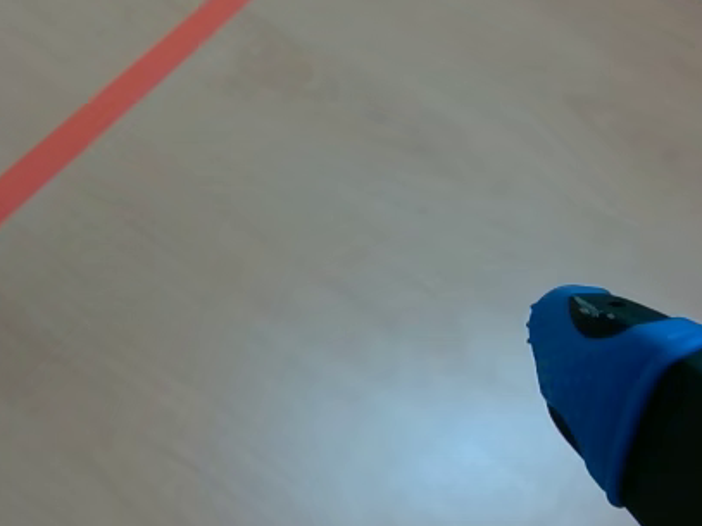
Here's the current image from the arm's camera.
Tell me how far into the scene the surface at 494,383 sits, measured from the camera. [metres] Leave out the unit.
=> 0.336
Let me know the depth of the surface at 694,138. [metres] Leave out the unit.
=> 0.464
delta depth the surface at 123,73 vs the surface at 406,413 in metres? Leave out the unit.
=> 0.073
